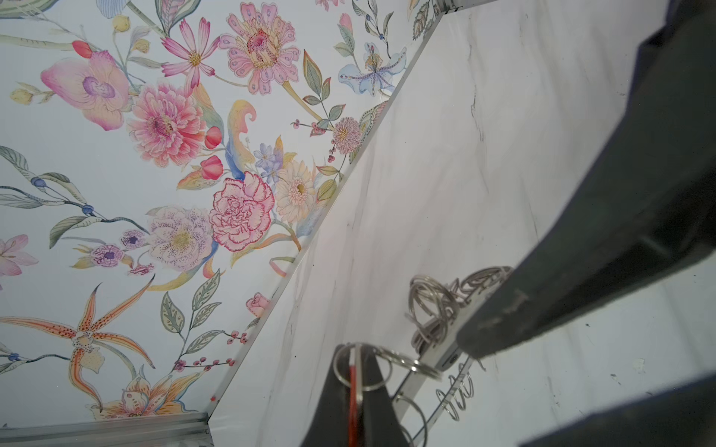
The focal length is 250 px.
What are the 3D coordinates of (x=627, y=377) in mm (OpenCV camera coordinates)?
(272, 150, 250)

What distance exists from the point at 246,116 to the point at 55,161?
27.5 cm

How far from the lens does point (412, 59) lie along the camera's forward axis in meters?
0.722

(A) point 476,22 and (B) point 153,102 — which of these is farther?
(A) point 476,22

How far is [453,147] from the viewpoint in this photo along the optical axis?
1.593ft

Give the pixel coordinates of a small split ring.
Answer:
[358,365]

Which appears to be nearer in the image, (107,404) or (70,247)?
(70,247)

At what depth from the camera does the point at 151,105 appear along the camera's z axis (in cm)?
40.0

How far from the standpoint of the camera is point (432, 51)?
0.648m

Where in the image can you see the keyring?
(425, 370)

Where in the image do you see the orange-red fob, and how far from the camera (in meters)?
(353, 390), 0.072 meters

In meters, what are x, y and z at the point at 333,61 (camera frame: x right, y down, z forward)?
(-0.047, -0.339, 0.584)

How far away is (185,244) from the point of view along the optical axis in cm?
48.5

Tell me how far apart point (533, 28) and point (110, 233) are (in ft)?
2.763

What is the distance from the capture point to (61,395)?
419 millimetres

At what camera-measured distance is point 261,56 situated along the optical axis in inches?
19.05

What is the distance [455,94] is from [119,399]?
87.9 centimetres

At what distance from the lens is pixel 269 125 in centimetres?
52.8

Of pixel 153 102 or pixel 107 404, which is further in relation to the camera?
pixel 107 404

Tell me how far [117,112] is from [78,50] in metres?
0.076
